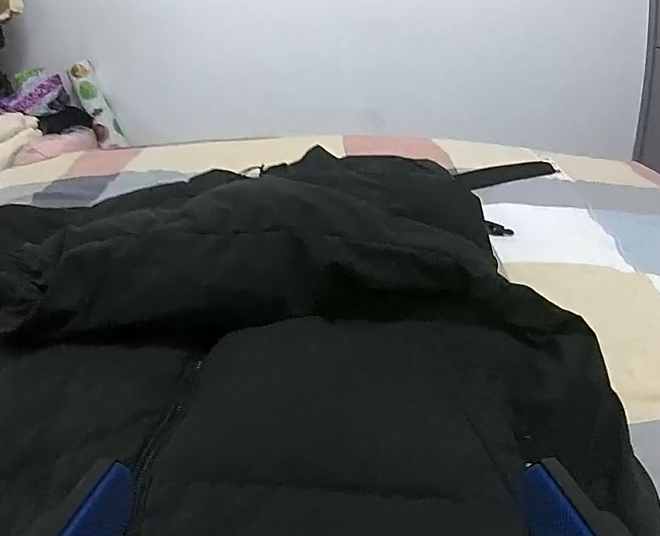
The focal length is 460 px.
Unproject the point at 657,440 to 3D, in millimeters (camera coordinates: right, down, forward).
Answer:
(239, 116, 255)

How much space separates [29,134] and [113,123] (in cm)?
38.8

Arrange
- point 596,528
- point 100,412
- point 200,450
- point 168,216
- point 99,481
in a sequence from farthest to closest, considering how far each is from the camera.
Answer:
point 168,216 → point 100,412 → point 200,450 → point 99,481 → point 596,528

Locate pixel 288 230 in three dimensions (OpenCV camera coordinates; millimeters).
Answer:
(-30, -28, 333)

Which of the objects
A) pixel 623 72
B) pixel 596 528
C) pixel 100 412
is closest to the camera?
pixel 596 528

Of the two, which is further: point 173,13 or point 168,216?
point 173,13

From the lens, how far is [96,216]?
53.6 cm

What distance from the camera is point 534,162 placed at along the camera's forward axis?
775mm

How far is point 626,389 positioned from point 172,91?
194.5 centimetres

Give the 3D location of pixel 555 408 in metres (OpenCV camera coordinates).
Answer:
(0.129, 0.077, 0.233)

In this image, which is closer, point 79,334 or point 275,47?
point 79,334

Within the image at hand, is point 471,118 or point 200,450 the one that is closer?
point 200,450

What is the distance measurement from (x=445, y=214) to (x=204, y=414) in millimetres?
252

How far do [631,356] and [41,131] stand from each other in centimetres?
206.3

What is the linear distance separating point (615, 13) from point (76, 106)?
7.498ft

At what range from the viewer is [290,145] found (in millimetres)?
921

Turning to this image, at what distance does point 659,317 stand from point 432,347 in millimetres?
281

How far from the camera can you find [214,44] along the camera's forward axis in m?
1.687

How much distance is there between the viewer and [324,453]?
209 millimetres

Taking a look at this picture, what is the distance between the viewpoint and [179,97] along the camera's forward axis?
1809 millimetres

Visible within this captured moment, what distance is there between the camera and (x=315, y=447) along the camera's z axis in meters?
0.212

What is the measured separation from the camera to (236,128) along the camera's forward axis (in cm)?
186.3

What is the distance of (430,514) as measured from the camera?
0.583ft
